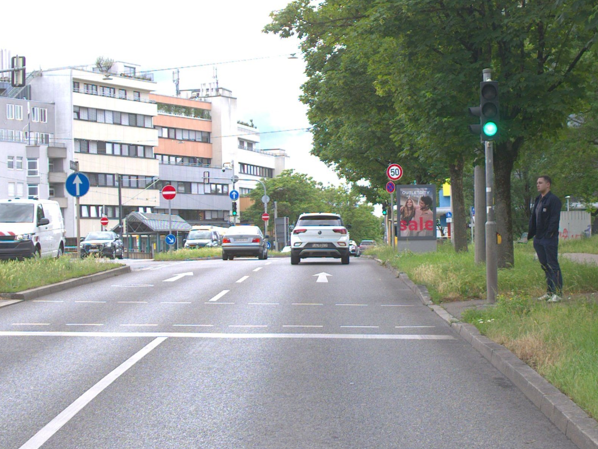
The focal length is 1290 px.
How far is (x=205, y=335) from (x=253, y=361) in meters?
2.75

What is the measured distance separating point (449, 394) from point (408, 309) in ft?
31.0

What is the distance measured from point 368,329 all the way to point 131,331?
2919 millimetres

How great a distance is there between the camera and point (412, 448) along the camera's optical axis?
314 inches

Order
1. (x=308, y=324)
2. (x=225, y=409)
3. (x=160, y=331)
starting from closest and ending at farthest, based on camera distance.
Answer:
(x=225, y=409), (x=160, y=331), (x=308, y=324)

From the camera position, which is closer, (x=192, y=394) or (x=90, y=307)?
(x=192, y=394)

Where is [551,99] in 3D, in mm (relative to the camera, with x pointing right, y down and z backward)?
(4446, -2180, -22775)

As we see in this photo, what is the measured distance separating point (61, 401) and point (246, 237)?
39980mm

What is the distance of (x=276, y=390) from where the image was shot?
34.7 feet

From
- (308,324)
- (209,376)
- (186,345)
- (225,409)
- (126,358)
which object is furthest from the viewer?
(308,324)

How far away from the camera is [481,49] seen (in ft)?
80.0

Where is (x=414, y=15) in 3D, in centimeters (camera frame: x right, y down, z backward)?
(205, -368, -2295)

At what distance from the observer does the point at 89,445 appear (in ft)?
26.7

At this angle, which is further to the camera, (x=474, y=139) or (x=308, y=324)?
(x=474, y=139)

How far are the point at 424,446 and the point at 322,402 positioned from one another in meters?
1.91

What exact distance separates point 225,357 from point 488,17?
50.4 ft

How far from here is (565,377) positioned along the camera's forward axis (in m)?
9.69

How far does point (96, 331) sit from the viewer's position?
51.7 feet

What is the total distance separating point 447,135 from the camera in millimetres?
23490

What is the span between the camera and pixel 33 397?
33.4 ft

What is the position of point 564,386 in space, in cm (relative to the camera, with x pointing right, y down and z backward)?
(199, 121, -973)

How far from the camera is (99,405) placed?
9.80 metres
